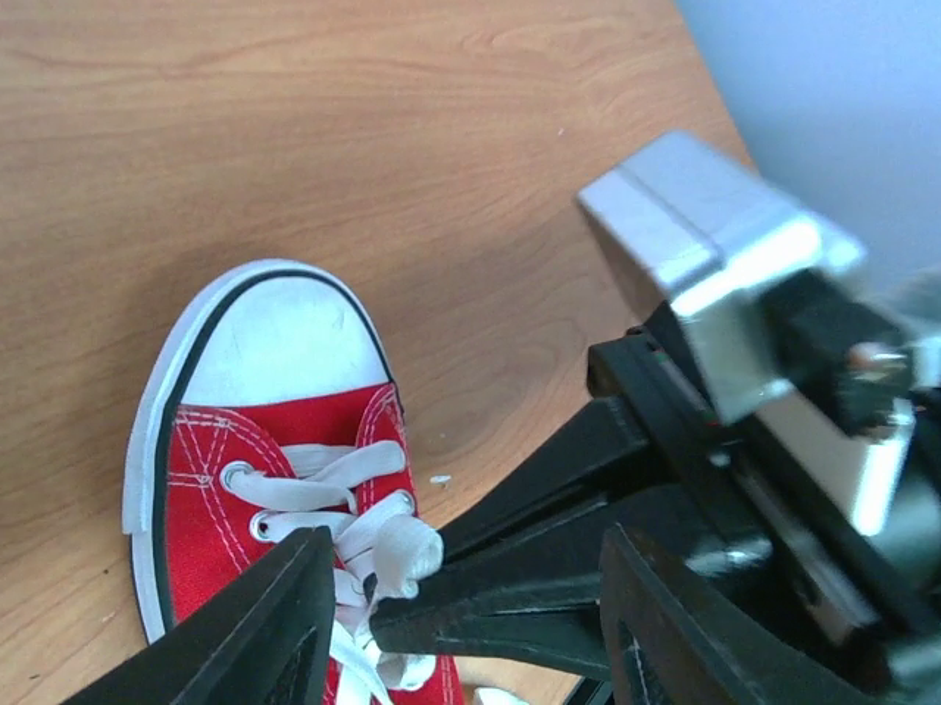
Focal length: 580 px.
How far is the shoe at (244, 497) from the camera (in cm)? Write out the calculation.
True size ≈ 8.4 cm
Opposite edges: (123, 514), (410, 475)
Size in the image = √((410 − 123)² + (514 − 475)²) = 290 px
Distance from the camera = focal length × true size ÷ size in the image = 580 × 8.4 ÷ 290 = 16.8 cm
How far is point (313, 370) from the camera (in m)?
0.181
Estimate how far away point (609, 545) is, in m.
0.082
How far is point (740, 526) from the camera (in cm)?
11.5
